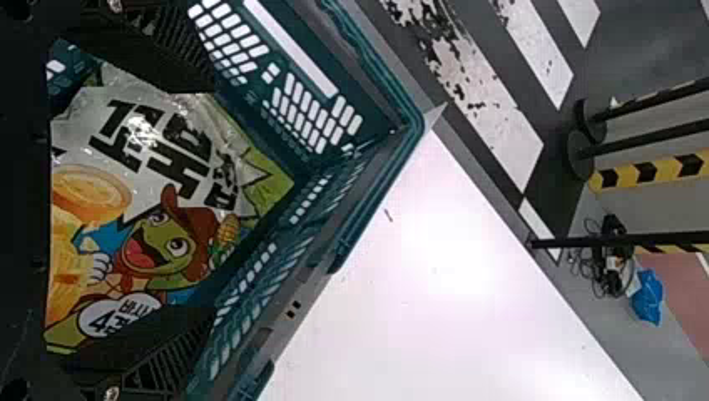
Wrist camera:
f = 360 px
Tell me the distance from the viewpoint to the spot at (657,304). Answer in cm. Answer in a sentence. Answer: The spot at (657,304) has a depth from the camera of 240.2 cm.
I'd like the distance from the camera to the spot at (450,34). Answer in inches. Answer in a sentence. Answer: In this image, the depth of the spot at (450,34) is roughly 69.0 in.
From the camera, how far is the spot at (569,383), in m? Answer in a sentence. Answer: The distance between the lens and the spot at (569,383) is 0.570 m.
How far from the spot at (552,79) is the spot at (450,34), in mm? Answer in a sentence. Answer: From the spot at (450,34) to the spot at (552,79) it is 916 mm.
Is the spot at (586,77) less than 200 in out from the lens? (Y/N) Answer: Y
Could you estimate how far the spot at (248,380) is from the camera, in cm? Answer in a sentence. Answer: The distance from the camera to the spot at (248,380) is 16.8 cm.
